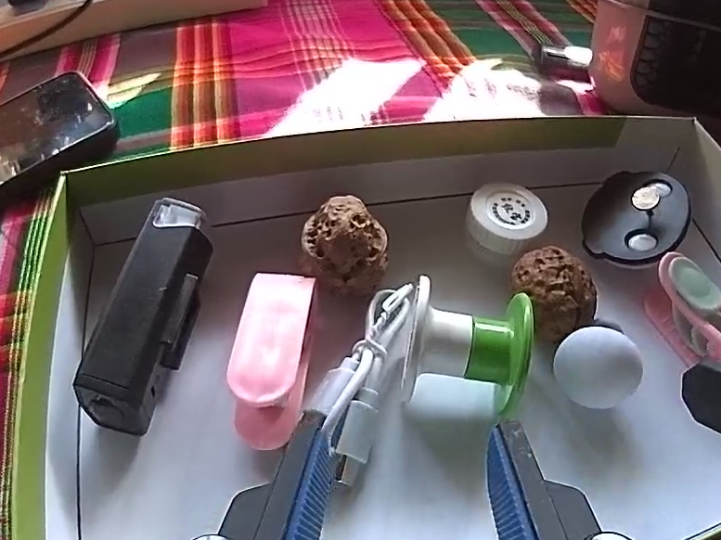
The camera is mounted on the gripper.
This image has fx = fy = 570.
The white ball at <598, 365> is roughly 0.9 inches across.
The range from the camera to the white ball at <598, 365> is 5.9 inches.
